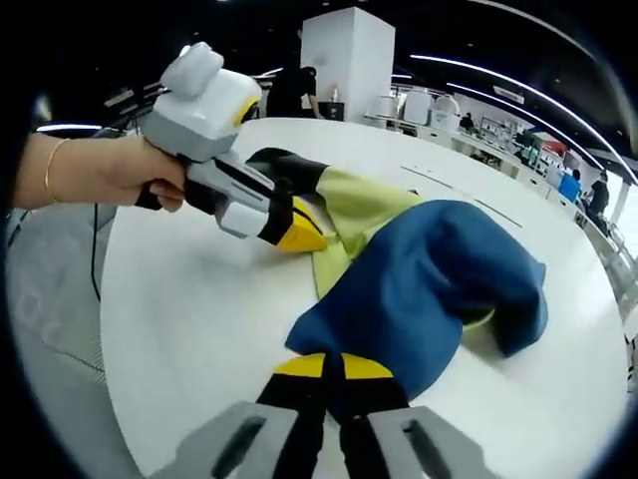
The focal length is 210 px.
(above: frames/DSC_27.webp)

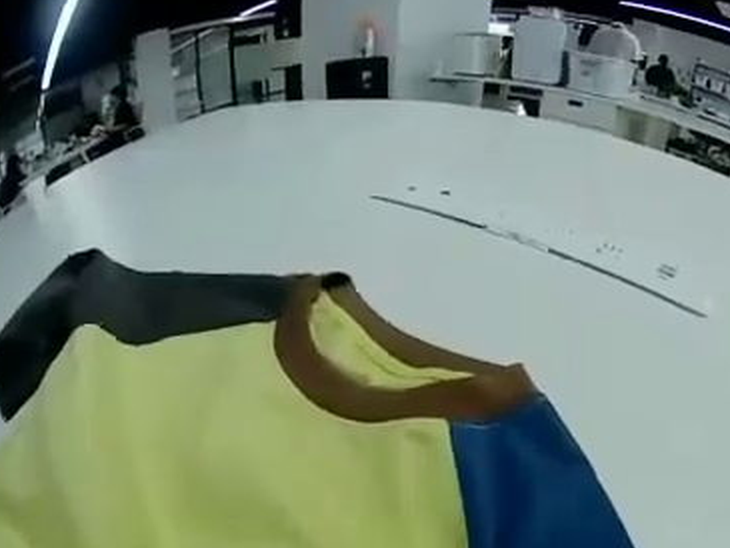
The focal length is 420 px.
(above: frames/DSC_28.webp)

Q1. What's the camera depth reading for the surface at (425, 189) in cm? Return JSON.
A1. {"estimate_cm": 40.9}

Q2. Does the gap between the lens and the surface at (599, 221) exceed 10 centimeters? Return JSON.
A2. {"estimate": true}

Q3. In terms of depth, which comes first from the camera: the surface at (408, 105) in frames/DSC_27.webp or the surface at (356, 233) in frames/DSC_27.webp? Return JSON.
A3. {"estimate": "surface at (356, 233) in frames/DSC_27.webp"}

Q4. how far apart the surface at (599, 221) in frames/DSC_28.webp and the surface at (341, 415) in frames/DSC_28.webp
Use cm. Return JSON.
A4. {"estimate_cm": 29.7}

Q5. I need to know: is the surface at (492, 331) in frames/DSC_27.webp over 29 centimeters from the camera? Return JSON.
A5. {"estimate": false}

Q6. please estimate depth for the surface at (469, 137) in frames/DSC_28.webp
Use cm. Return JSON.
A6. {"estimate_cm": 63.4}

